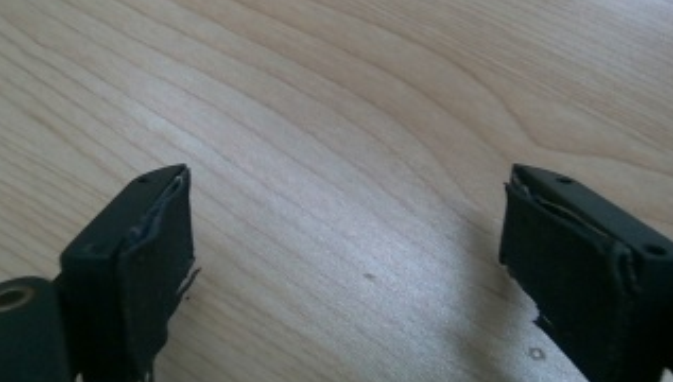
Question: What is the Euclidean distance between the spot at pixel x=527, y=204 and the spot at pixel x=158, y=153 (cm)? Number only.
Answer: 9.2

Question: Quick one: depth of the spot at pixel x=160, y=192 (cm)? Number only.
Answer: 8.0

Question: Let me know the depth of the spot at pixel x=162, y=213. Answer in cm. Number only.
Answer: 7.7

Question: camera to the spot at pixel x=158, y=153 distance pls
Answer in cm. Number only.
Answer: 12.3

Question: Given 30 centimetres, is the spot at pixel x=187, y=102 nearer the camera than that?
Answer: yep

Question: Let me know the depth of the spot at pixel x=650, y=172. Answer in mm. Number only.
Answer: 123

